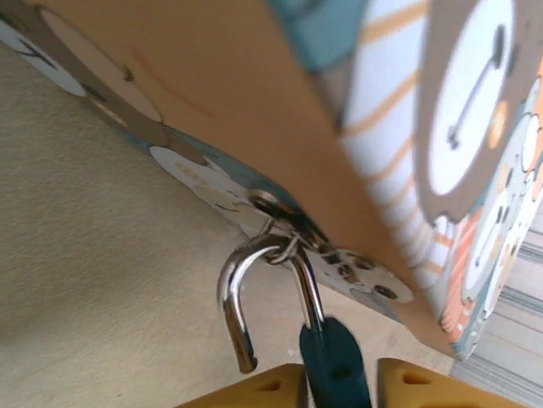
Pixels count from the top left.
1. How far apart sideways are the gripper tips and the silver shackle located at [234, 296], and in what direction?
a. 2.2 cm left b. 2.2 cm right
a
